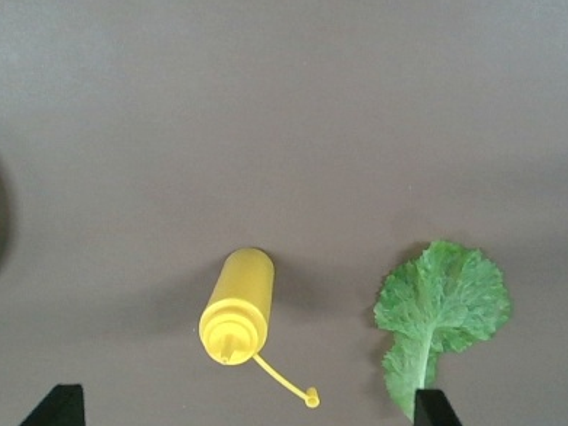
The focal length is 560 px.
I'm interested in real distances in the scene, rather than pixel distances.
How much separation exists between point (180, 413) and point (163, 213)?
20.4 centimetres

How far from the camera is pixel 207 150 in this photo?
1.643 feet

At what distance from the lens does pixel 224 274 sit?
468mm

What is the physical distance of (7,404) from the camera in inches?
22.19

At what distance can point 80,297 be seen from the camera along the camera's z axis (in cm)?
53.5

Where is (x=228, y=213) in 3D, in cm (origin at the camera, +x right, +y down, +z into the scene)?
(-5.0, 0.0, 51.3)

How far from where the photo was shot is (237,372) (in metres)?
0.550

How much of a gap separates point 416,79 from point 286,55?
0.373 ft

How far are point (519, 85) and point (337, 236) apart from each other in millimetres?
207

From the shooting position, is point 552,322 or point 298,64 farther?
point 552,322

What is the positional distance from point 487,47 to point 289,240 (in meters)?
0.242

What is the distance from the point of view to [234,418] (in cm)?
56.2

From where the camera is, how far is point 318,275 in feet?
1.725

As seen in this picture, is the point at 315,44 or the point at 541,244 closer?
the point at 315,44

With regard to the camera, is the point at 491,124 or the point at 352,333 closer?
the point at 491,124

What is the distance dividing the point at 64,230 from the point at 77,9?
0.646 ft

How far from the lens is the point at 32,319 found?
542 mm

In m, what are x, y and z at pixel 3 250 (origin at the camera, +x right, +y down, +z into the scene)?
(-0.262, 0.035, 0.527)

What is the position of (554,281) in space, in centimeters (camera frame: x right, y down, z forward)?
(25.3, 6.4, 52.2)

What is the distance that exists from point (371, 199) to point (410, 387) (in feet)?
0.576

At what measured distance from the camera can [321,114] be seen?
19.33 inches
